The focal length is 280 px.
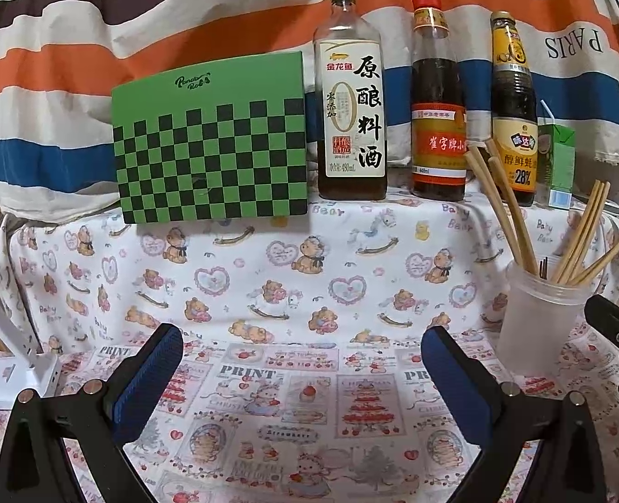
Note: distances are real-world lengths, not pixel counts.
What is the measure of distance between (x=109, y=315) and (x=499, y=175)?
41.4 centimetres

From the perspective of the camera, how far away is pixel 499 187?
0.171 m

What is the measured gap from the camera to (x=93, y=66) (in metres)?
0.205

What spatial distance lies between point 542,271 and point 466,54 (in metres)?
0.259

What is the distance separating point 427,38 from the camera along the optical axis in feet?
0.725

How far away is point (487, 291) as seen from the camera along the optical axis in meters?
0.276

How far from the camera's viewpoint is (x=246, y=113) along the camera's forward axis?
7.60 inches

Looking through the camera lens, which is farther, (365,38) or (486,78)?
(486,78)

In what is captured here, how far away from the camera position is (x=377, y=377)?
0.239 meters

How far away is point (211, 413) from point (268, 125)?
0.234 m

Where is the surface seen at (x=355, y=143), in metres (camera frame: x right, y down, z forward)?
(0.044, -0.102, 0.252)

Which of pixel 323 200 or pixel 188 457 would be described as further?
pixel 323 200

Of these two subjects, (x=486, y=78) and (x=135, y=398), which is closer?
(x=135, y=398)

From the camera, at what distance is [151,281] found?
0.268 metres

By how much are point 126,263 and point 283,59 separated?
0.250m

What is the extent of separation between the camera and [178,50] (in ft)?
0.759

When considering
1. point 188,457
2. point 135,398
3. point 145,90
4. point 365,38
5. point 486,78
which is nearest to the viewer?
point 135,398

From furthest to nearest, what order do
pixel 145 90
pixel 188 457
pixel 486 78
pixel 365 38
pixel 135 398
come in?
pixel 486 78
pixel 365 38
pixel 145 90
pixel 188 457
pixel 135 398

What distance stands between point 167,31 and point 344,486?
0.441m

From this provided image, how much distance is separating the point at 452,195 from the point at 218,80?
9.84 inches

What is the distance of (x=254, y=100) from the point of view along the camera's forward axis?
189 millimetres

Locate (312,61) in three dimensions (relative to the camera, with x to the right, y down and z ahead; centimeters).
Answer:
(0.5, -23.7, 29.7)

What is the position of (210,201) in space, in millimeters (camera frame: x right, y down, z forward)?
(-81, -41, 220)
